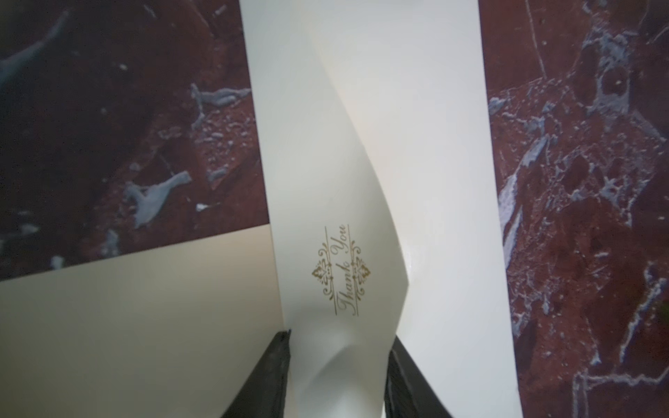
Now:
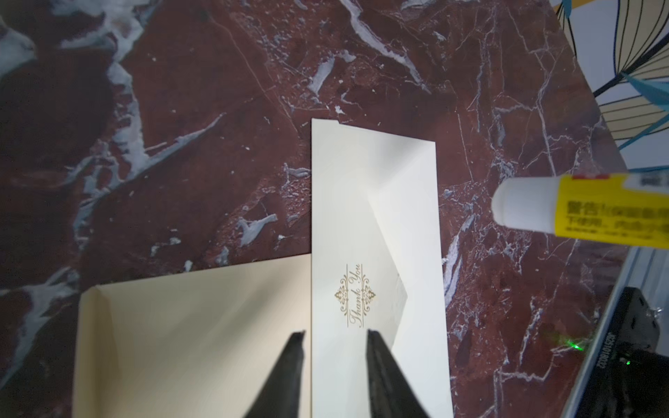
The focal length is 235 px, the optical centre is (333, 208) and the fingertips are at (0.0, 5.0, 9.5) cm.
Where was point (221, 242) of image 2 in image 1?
[104, 224]
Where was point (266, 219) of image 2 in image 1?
[172, 181]
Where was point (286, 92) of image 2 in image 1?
out of view
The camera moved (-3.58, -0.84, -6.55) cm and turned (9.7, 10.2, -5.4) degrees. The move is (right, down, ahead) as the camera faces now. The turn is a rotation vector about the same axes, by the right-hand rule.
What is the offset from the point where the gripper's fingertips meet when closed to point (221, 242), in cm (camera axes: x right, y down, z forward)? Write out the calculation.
In image 1: (104, 224)
Lens distortion: small
Corrected for the turn = (104, 224) rotated by (-9.7, -10.2, 5.4) degrees = (-5, 244)
Shift in x = -5 - 221 = -226 px
Pixels from centre = -5 - 333 = -338 px
Depth = (focal length * move right - pixels from centre * move ahead) / shift = (235 * (-3.58) - (-338) * (-6.55)) / (-226) = (-841.3 - 2213.9) / (-226) = -3055.2 / (-226) = 13.5 cm
Right of the camera ≈ -6.4 cm
Down from the camera ≈ 1.8 cm
Offset = (right, down, depth) - fingertips = (-6.4, 1.8, 13.5) - (0.0, 5.0, 9.5) = (-6.4, -3.2, 4.0) cm
Between the fingers? no
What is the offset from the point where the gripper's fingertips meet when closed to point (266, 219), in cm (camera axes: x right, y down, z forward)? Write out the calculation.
In image 1: (172, 181)
Lens distortion: small
Corrected for the turn = (172, 181) rotated by (-9.7, -10.2, 5.4) degrees = (106, 201)
Shift in x = 106 - 266 = -160 px
Pixels from centre = 106 - 333 = -227 px
Depth = (focal length * move right - pixels from centre * move ahead) / shift = (235 * (-3.58) - (-227) * (-6.55)) / (-160) = (-841.3 - 1486.85) / (-160) = -2328.15 / (-160) = 14.6 cm
Right of the camera = (x - centre x) * depth / focal length = (266 - 333) * 14.6 / 235 = -4.2 cm
Down from the camera = (y - centre y) * depth / focal length = (219 - 208) * 14.6 / 235 = 0.7 cm
Offset = (right, down, depth) - fingertips = (-4.2, 0.7, 14.6) - (0.0, 5.0, 9.5) = (-4.2, -4.3, 5.1) cm
Between the fingers? no
